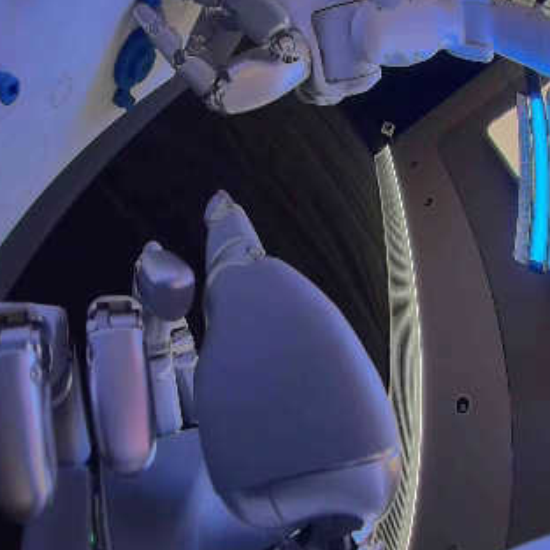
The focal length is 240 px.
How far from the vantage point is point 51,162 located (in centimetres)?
15.1

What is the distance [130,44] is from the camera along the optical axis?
161 mm

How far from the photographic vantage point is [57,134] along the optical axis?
5.49 inches

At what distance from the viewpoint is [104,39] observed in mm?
131

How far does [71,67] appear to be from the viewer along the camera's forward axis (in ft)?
0.375

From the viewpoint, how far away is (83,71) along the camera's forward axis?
13.0 cm

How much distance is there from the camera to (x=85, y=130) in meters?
0.179

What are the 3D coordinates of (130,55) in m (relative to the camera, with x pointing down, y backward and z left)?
(-0.178, -0.167, 0.129)

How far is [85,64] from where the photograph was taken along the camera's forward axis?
12.7 cm

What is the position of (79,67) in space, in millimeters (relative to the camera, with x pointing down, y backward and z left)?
(-145, -124, 151)

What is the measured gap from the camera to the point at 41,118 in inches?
4.35

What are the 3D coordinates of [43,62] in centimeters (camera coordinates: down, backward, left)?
(-12.3, -8.4, 14.7)
